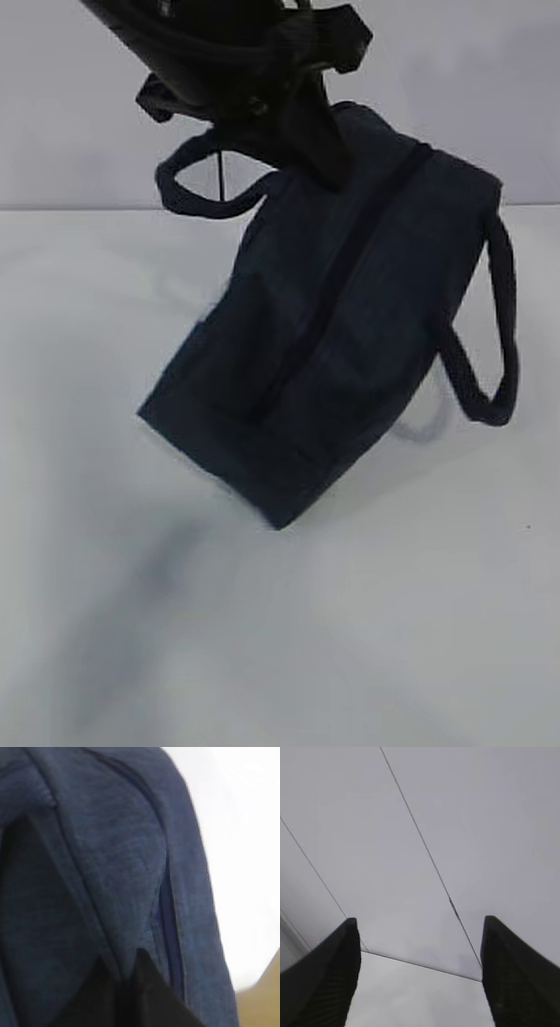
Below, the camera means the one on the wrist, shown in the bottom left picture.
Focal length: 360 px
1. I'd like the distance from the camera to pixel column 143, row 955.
Pixel column 143, row 955 sits about 4.4 in away.
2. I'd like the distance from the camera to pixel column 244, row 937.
Pixel column 244, row 937 sits about 19.6 in away.
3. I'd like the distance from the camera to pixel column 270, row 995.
Pixel column 270, row 995 sits about 19.9 in away.
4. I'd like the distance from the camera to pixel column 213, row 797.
Pixel column 213, row 797 sits about 20.0 in away.
